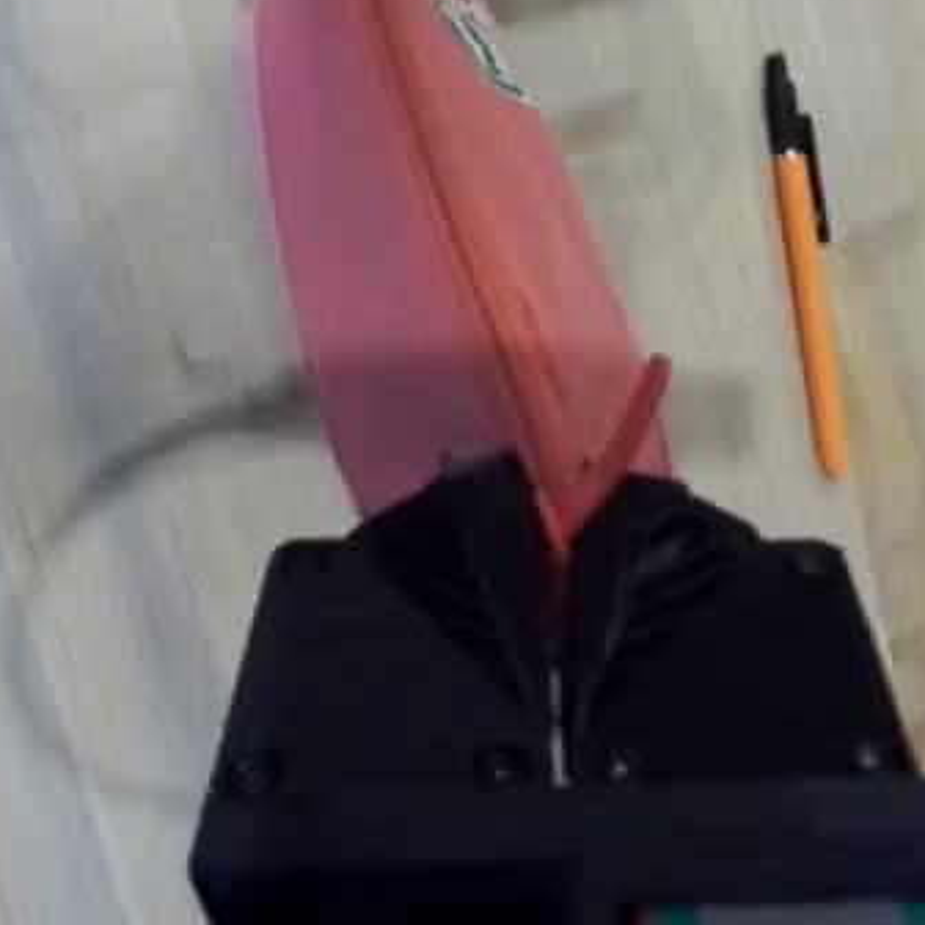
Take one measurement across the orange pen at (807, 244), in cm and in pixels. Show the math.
Real size ≈ 14.5 cm
Endpoints: (780, 57), (841, 477)
Apparent size = √((841 - 780)² + (477 - 57)²) = 424 px
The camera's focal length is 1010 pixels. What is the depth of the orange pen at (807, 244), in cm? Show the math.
Depth = focal length · real size / apparent size = 1010 · 14.5 / 424 = 34.5 cm
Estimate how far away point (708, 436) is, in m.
0.352
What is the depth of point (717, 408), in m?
0.351
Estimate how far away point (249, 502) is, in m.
0.330
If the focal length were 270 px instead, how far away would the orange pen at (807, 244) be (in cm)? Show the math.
Depth = focal length · real size / apparent size = 270 · 14.5 / 424 = 9.2 cm
